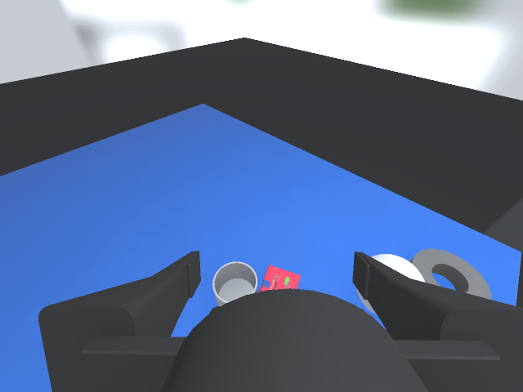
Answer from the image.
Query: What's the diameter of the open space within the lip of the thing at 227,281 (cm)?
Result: 4
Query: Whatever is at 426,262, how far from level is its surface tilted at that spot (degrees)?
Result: 0
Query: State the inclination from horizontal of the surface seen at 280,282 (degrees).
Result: 0
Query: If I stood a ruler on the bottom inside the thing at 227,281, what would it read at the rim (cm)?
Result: 3
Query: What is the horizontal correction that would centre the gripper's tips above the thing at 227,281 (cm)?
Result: 4
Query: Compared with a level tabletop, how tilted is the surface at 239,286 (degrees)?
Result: 0
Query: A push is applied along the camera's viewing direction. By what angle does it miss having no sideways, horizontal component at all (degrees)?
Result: 46
